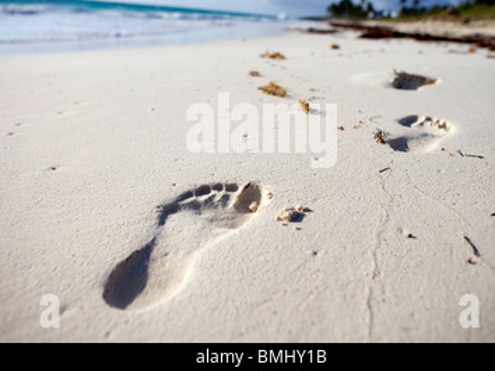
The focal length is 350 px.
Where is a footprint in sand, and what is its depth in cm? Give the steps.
Pixel: (181, 242)
Edge pixels: (109, 304), (252, 184)
Span in pixels = sqrt((252 - 109)**2 + (304 - 184)**2) = 187 px
Real span ~ 18.0 cm
Distance from the camera = focal length * real span / span in pixels = 350 * 18.0 / 187 = 33.7 cm
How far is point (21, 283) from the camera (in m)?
0.300
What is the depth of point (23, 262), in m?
0.315
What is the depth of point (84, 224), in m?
0.351
